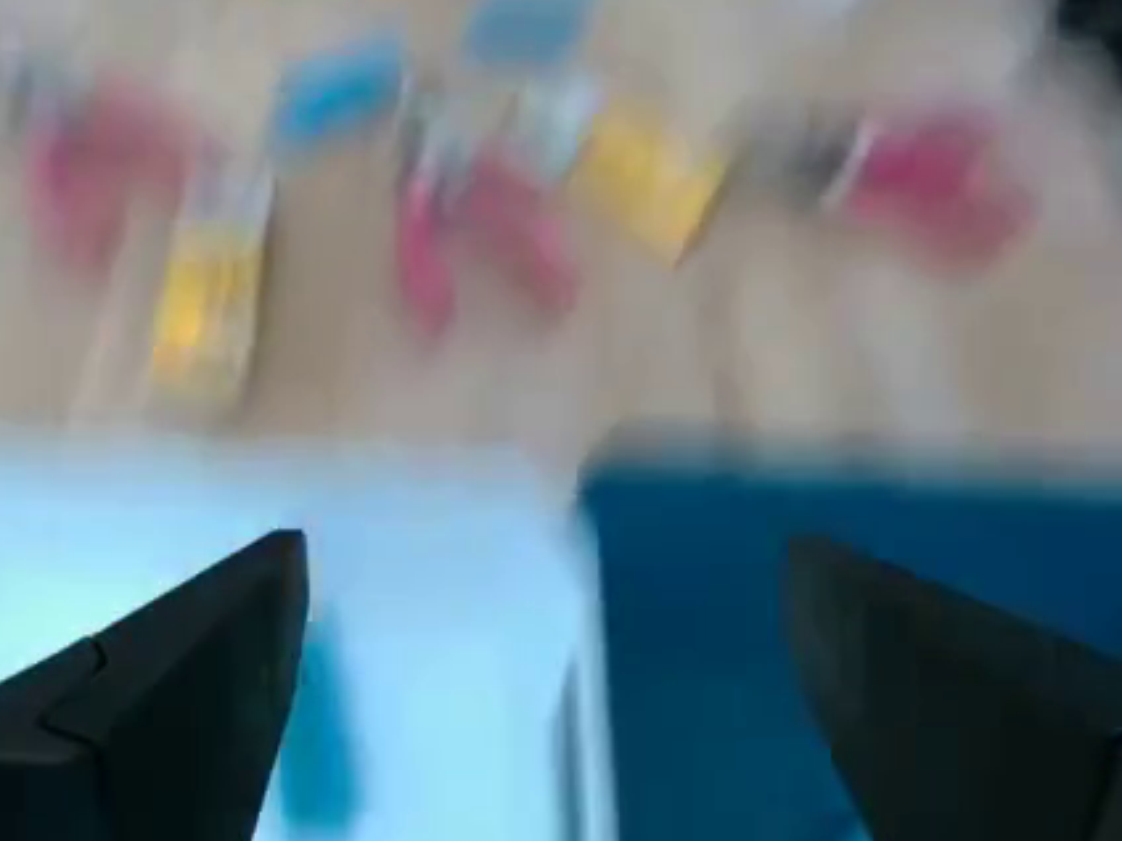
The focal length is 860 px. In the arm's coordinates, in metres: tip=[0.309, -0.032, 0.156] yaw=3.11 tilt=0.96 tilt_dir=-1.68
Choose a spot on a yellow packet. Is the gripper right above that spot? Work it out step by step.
Yellow packet: pixel (647, 175)
Where the gripper would land: (436, 800)
Offset right in the image: about 0.089 m
Offset up in the image: about 0.252 m
Image right, in the arm's axes = (cos(yaw), sin(yaw)) = (cos(3.11), sin(3.11)) = (-1.000, 0.032)
Image up, in the arm's axes = (-sin(yaw), cos(yaw)) = (-0.032, -1.000)
Move = offset right * image right + offset up * image up = 0.089 * (-1.000, 0.032) + 0.252 * (-0.032, -1.000) = (-0.097, -0.249) m
Target = tip + move = (0.309, -0.032) + (-0.097, -0.249) = (0.212, -0.281) m
Length of the move = sqrt((-0.097)^2 + (-0.249)^2) = 0.267 m
Lined up (within 0.02 m)? 0.267 >= 0.02, so no
